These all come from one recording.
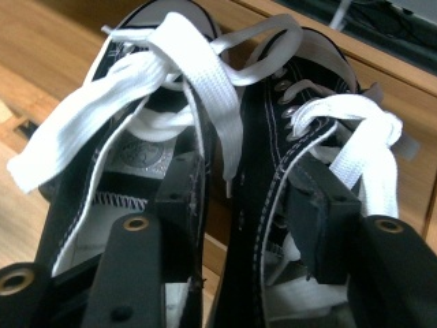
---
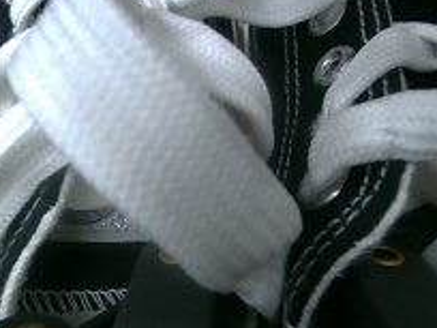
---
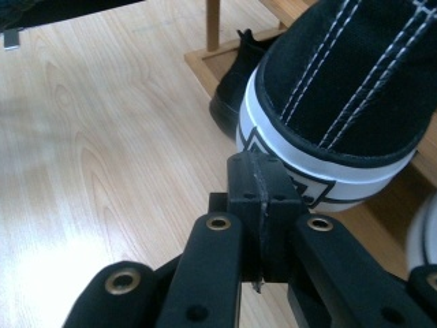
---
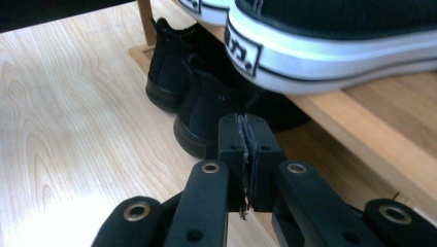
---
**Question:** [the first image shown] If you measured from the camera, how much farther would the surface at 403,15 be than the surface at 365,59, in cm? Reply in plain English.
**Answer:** Compared with the surface at 365,59, the surface at 403,15 is farther from the lens by 145.2 centimetres.

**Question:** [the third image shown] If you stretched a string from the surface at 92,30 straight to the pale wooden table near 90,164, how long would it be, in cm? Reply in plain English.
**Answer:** The surface at 92,30 and the pale wooden table near 90,164 sit about 26.6 centimetres from each other.

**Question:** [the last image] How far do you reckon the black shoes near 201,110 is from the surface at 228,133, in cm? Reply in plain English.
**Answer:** The estimated distance from the surface at 228,133 to the black shoes near 201,110 is 15.0 centimetres.

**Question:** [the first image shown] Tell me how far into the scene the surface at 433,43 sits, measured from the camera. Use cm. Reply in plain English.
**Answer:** The surface at 433,43 has a depth from the camera of 160.9 centimetres.

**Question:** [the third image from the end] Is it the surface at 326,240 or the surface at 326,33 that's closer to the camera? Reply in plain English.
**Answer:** Looking at the surface at 326,240 and the surface at 326,33, the camera sits closer to the surface at 326,240.

